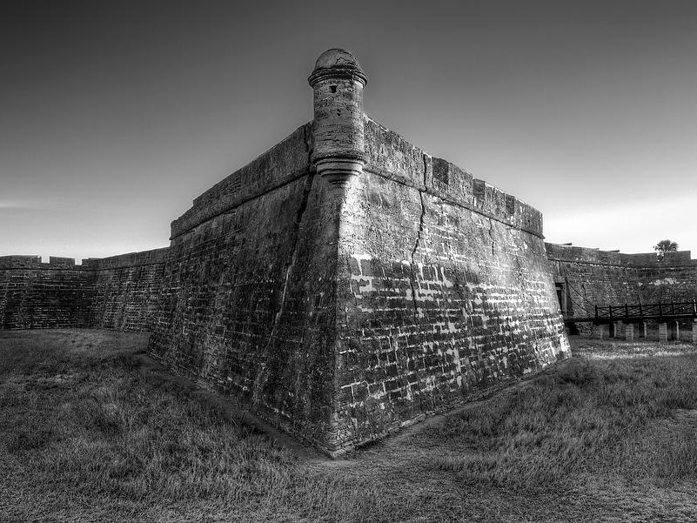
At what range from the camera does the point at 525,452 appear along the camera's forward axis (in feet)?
17.1

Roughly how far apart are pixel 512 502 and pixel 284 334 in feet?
13.3

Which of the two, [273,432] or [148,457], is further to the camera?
[273,432]

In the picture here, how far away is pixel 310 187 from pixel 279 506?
198 inches

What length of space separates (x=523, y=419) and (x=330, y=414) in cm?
302

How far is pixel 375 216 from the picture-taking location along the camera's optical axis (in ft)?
24.0

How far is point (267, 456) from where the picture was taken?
5.19 meters

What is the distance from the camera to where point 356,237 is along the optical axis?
6.80 meters

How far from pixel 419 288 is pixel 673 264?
22949 millimetres

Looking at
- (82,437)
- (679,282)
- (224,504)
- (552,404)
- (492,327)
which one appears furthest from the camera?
(679,282)

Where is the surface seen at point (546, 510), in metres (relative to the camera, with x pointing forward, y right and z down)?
(4.00, 1.90, 2.38)

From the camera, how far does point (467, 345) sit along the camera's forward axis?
8.52 m

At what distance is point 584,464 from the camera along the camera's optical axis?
16.1ft

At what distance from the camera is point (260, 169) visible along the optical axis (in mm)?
9464

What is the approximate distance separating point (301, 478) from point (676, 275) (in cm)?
2646

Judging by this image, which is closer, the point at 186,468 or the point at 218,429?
the point at 186,468

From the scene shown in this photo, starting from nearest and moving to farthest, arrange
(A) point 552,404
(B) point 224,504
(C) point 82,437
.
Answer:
(B) point 224,504, (C) point 82,437, (A) point 552,404

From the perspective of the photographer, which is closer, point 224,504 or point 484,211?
point 224,504

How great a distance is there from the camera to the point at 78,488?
4.44m

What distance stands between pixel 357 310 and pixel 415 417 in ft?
6.46

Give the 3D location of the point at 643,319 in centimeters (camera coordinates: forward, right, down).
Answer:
(1756, 1250, 246)

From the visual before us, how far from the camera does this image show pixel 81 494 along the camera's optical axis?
4.34 m

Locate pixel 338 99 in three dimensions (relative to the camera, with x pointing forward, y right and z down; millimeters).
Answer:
(6756, -159, -2567)
